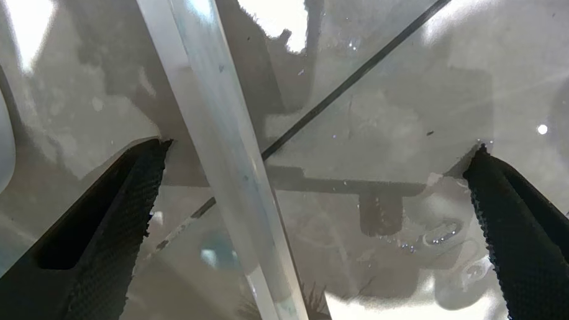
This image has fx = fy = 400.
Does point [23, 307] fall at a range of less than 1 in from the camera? Nope.
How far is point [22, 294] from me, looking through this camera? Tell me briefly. The camera is 2.6 in from point [22, 294].
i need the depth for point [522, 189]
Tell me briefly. I'd say 3.9 in.
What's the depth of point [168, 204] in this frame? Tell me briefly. Maybe 5.6 in.
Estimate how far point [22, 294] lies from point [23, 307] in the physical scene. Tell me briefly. Close to 0.1 in.
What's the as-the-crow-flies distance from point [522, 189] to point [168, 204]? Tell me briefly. Best guess: 4.3 in.
